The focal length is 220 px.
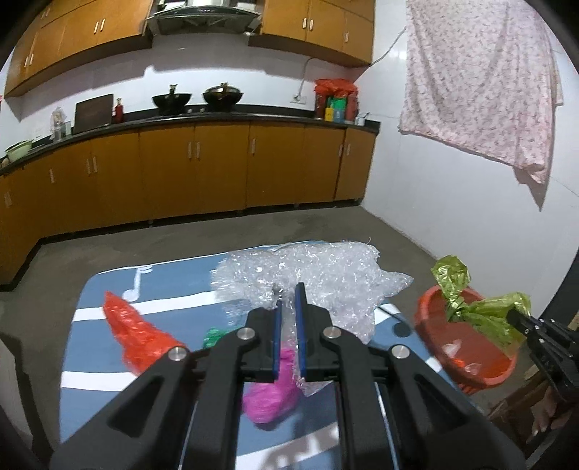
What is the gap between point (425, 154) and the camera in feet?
4.56

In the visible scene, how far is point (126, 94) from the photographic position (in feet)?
3.97

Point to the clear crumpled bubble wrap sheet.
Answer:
(318,275)

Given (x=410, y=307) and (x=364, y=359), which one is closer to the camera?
(x=364, y=359)

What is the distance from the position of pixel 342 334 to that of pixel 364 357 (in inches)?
0.54

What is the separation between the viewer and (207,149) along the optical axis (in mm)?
1338

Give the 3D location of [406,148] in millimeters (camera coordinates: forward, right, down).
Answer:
(1540, 968, -728)

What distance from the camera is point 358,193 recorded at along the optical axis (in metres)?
2.08

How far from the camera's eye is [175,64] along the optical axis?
4.177 feet

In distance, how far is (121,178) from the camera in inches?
45.37

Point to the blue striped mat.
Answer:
(91, 347)

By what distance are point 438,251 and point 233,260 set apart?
1.75m

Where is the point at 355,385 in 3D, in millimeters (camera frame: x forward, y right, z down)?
(51, 19, 42)

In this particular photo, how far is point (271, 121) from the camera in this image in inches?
55.61

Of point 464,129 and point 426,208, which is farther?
point 426,208

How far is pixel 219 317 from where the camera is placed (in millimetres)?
312

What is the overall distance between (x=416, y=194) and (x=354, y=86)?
129.8 cm

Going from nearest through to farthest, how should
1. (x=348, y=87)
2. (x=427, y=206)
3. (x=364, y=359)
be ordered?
(x=364, y=359)
(x=427, y=206)
(x=348, y=87)

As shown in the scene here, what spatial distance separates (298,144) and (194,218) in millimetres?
979
